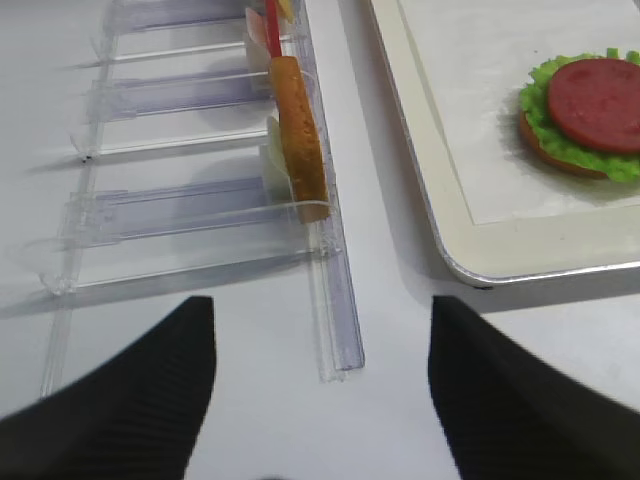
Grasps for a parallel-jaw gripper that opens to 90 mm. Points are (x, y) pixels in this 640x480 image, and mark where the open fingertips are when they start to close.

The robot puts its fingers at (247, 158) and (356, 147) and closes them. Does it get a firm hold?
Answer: Yes

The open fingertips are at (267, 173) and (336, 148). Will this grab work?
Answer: Yes

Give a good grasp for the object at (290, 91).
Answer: [[289, 197], [307, 81]]

